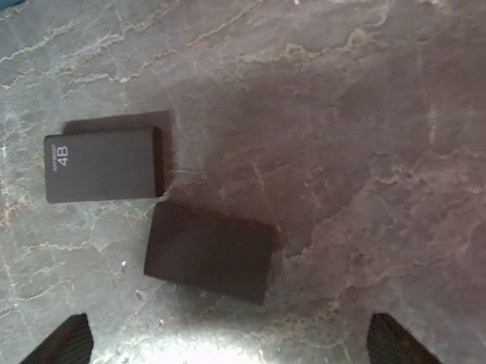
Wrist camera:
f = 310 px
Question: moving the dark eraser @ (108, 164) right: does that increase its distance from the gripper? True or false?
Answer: False.

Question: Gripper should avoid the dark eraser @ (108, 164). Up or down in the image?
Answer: Down.

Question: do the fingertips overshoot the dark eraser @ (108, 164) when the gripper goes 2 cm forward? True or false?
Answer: False.

